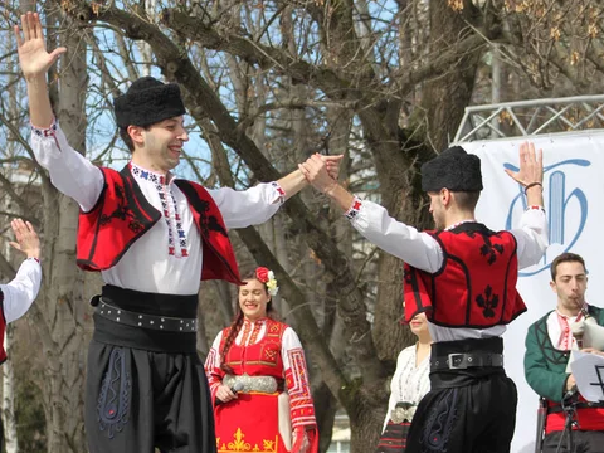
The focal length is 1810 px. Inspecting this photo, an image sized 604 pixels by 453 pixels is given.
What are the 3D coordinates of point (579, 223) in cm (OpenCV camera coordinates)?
(177, -2, 1153)

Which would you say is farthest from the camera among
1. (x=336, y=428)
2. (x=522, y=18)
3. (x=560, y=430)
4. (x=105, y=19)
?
(x=336, y=428)

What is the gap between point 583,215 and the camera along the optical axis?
1151 cm

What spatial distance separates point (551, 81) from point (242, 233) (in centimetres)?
302

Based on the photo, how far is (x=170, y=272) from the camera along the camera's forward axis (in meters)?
6.30

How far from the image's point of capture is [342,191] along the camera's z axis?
279 inches

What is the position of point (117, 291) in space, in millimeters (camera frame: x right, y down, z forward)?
(-642, 226, 6288)

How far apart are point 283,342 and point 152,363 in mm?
5373

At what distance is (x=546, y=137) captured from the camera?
1177cm

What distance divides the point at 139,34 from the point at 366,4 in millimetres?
5588

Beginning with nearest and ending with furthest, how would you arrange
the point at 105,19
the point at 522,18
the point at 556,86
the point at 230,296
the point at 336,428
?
the point at 105,19, the point at 522,18, the point at 556,86, the point at 230,296, the point at 336,428

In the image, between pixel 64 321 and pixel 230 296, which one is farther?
pixel 230 296

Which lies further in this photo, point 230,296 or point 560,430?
point 230,296

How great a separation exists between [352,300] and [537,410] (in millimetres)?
4905

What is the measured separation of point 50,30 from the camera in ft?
54.4

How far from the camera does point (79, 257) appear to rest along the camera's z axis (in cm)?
625

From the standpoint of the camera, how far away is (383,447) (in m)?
11.4

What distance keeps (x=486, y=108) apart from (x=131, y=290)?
6.15 m

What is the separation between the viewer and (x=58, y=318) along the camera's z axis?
16375 millimetres

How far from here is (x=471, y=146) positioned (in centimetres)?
1202

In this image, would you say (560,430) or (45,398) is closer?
(560,430)

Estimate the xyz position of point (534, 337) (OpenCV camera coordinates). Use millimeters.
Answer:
(1303, 625, 10148)

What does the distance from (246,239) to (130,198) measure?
974 centimetres
